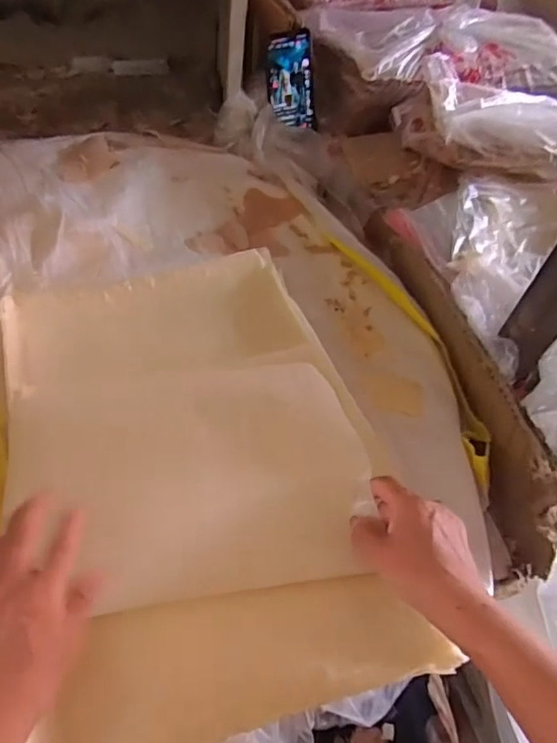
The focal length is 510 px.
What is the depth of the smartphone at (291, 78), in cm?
82.6
